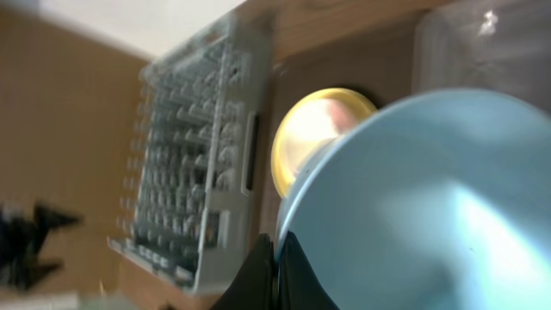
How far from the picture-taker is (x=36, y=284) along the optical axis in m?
0.472

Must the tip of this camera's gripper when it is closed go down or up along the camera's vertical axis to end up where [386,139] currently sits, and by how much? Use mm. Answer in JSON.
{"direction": "up", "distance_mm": 41}

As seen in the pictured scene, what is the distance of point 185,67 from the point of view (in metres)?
0.623

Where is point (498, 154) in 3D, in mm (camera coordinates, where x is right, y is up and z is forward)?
(93, 0, 114)

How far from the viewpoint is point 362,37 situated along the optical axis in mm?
409

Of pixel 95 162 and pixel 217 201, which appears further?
pixel 95 162

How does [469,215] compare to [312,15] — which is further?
[312,15]

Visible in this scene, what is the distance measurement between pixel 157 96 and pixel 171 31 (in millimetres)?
244

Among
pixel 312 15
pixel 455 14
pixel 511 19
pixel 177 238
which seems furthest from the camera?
pixel 177 238

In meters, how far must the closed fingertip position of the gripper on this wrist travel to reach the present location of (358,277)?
0.054

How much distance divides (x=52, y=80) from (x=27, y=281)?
0.613 metres

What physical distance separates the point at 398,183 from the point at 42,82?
101.8cm

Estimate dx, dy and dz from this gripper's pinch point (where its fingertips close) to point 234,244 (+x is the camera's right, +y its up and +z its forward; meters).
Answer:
(-0.064, -0.119, 0.375)

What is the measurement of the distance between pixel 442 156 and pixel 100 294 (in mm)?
1091

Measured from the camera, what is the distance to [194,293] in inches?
16.78

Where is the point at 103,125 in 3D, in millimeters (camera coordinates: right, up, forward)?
(-555, 94, 910)

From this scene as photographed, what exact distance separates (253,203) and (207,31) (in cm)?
35.4

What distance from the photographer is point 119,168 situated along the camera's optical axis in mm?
939

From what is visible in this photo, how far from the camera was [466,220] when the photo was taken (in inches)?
5.01

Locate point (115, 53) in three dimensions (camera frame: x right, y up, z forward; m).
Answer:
(-0.531, 0.338, 0.937)

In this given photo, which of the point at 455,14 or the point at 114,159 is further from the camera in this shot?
the point at 114,159

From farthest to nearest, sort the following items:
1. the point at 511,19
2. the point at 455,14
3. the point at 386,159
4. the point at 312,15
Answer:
the point at 312,15 → the point at 455,14 → the point at 511,19 → the point at 386,159

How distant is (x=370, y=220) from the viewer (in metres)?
0.126

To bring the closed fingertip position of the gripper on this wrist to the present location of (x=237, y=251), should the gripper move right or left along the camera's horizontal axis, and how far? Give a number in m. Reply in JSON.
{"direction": "left", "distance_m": 0.060}

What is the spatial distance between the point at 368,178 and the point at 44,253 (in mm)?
1009

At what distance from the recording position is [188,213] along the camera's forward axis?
623 mm

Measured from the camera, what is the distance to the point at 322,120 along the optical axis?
0.335m
